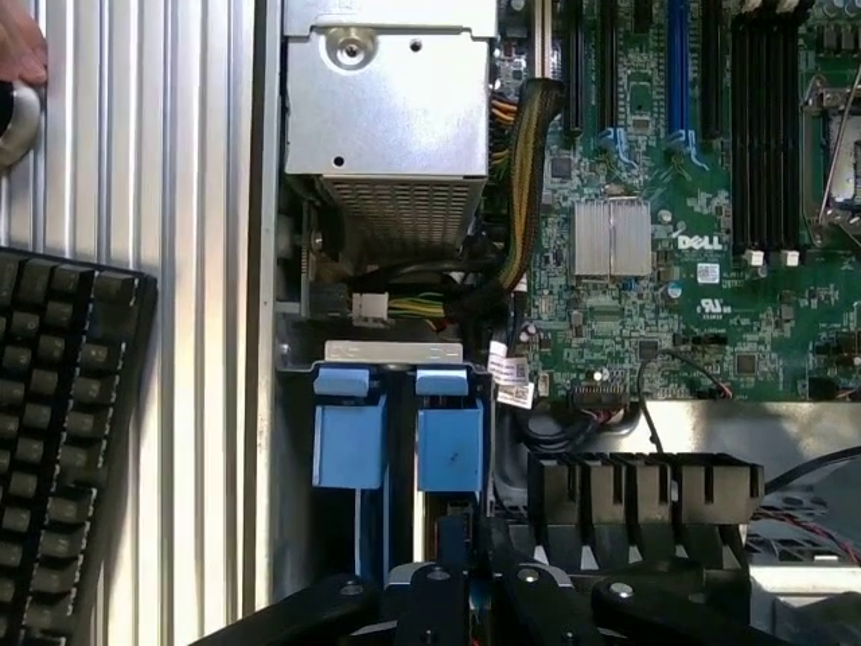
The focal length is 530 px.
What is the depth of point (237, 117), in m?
0.33
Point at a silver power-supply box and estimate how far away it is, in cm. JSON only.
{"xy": [382, 93], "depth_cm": 16.1}
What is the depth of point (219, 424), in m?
0.33
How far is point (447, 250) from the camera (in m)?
0.29
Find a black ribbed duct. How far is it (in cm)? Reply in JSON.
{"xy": [647, 497], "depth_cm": 23.0}
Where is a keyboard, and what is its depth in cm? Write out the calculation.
Location: (61, 446)
Edge pixels: (78, 264), (78, 600)
Apparent size = 600 - 264 = 336 px
Physical size: about 19.1 cm
Distance from the camera = focal length * physical size / apparent size = 530 * 19.1 / 336 = 30.1 cm
